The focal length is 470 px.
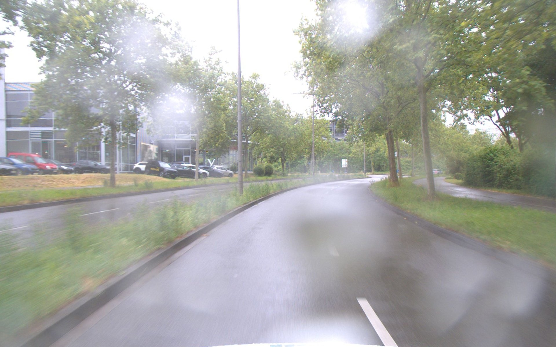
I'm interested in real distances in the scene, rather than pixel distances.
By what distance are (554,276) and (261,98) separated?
54.7 meters

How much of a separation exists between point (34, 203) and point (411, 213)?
14.3m

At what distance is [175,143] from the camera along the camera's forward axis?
73.6 metres

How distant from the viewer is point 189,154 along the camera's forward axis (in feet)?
244

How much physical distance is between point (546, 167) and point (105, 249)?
982 inches

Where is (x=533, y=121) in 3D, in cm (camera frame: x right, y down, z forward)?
(1255, -235, 2340)

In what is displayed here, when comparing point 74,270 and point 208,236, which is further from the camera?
point 208,236

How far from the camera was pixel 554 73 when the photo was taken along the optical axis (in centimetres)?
2188

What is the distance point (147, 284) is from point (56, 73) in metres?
24.3

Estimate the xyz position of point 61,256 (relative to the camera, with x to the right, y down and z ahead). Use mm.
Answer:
(-3000, 1116, 6346)

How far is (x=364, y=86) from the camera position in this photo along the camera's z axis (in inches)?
1364

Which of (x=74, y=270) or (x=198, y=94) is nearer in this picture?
(x=74, y=270)

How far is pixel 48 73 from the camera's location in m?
26.5

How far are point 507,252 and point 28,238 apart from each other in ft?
25.8

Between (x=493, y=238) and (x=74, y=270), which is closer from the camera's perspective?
(x=74, y=270)

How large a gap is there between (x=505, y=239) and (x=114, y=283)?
7.53 meters

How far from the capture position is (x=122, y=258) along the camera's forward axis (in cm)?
663

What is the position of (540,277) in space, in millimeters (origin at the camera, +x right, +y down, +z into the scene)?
(3975, 1570, 7214)

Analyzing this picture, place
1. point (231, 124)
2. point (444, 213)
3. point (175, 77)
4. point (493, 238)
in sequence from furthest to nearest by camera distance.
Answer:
point (231, 124)
point (175, 77)
point (444, 213)
point (493, 238)

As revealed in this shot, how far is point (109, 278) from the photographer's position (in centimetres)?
566

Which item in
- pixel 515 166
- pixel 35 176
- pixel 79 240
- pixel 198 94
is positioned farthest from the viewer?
pixel 198 94

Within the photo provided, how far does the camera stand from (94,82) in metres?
25.5

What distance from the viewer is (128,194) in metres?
26.7
